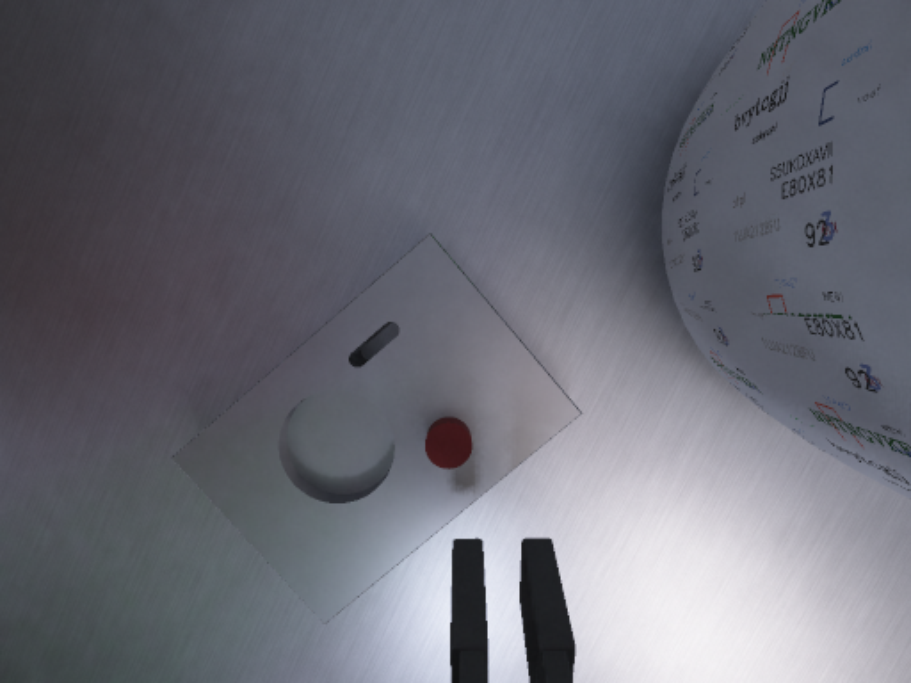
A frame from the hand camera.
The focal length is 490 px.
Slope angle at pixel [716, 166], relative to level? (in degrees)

85 degrees

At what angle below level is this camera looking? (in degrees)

85 degrees

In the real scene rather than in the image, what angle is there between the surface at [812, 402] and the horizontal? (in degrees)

87 degrees

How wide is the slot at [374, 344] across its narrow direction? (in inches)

0.2 in

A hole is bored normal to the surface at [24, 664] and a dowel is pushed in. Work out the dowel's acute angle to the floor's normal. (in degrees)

0 degrees

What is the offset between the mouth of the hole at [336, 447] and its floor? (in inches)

0.3 in

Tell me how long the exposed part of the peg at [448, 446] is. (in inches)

0.3 in

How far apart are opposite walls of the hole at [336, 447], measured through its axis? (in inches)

1.6 in

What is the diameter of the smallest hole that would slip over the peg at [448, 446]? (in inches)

0.6 in

